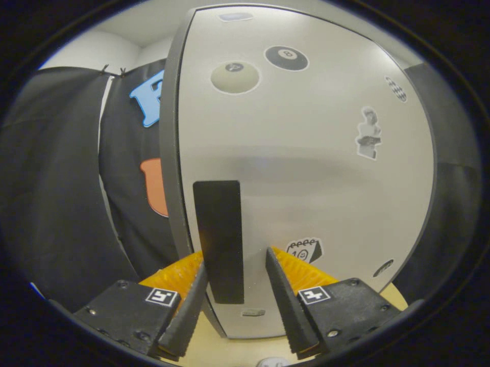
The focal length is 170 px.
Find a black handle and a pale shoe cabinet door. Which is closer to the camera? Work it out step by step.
Black handle: at (220, 239), depth ≈ 11.2 cm
Pale shoe cabinet door: at (310, 168), depth ≈ 13.7 cm
Compare the depths: 11.2 < 13.7
Closer: black handle
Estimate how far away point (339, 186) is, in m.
0.134
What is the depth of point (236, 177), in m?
0.140
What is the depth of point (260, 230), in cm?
14.6
